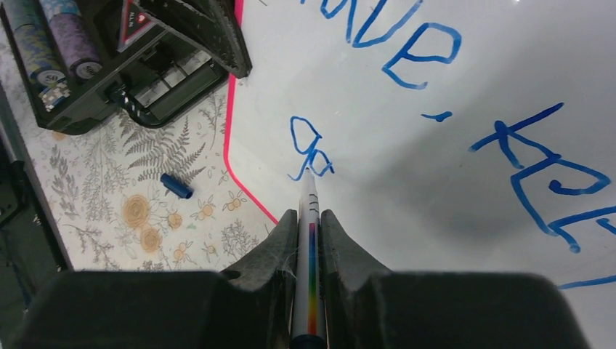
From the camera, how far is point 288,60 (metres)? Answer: 0.180 m
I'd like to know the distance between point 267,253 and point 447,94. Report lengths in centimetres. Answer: 9.6 cm
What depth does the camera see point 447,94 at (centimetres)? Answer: 12.8 cm
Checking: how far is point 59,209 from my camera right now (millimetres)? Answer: 408 mm
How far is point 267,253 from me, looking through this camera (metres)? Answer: 0.093 m
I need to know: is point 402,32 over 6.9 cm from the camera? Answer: Yes
